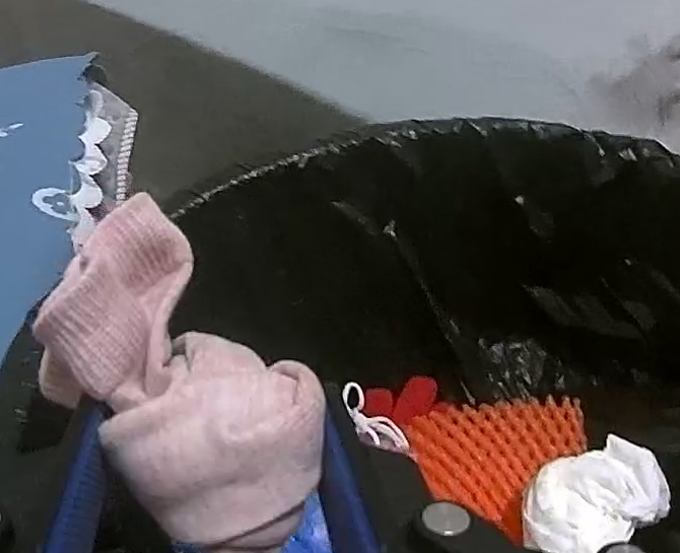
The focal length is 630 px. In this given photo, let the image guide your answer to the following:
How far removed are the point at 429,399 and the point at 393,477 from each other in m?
0.240

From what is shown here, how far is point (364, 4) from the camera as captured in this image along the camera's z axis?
61.4cm

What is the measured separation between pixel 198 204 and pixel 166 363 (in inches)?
7.37

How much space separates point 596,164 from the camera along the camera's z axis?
0.957ft

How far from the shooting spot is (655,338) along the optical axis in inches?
11.42

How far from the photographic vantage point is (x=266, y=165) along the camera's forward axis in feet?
0.999

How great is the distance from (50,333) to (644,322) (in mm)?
288

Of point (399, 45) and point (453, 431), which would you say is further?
point (399, 45)

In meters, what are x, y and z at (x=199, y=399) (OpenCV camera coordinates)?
(-0.023, 0.020, 0.100)

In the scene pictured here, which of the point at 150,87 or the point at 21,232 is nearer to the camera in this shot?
the point at 21,232

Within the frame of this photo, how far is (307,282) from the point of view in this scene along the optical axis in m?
0.316

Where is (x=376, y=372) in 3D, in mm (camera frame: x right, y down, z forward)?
(20, 52, 333)

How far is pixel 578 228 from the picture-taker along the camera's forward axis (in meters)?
0.312

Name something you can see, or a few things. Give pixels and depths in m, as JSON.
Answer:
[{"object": "made bed", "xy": [412, 13], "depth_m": 0.584}]

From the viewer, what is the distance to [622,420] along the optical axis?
0.287m

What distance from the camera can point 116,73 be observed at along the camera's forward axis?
2.922ft

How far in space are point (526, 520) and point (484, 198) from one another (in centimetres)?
16.3
